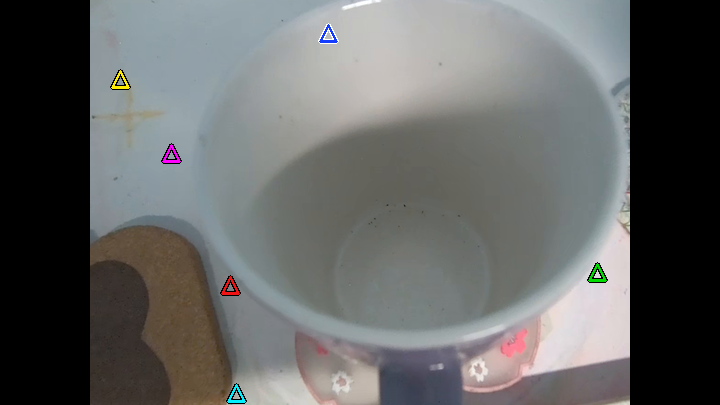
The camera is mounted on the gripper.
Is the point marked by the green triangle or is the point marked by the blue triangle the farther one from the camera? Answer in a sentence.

From the camera's viewpoint, the farther of the point marked by the green triangle and the point marked by the blue triangle is the point marked by the green triangle.

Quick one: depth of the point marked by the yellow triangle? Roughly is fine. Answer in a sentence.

From the lens, the point marked by the yellow triangle is about 0.18 metres away.

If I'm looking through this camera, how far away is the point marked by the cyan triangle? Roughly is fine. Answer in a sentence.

The point marked by the cyan triangle has a depth from the camera of 0.14 metres.

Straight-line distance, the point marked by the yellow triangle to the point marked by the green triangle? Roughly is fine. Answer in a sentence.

The distance separating the point marked by the yellow triangle and the point marked by the green triangle is roughly 0.26 metres.

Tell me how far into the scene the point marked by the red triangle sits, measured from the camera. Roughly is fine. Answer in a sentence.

The point marked by the red triangle is at a depth of 0.15 metres.

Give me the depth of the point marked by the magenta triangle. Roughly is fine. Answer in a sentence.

Measured from the camera, the point marked by the magenta triangle is 0.17 metres away.

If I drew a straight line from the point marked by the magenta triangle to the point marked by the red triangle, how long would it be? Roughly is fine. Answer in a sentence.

distance from the point marked by the magenta triangle to the point marked by the red triangle is roughly 0.07 metres

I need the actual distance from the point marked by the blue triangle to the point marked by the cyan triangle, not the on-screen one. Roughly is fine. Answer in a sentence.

The distance from the point marked by the blue triangle to the point marked by the cyan triangle is 0.14 metres.

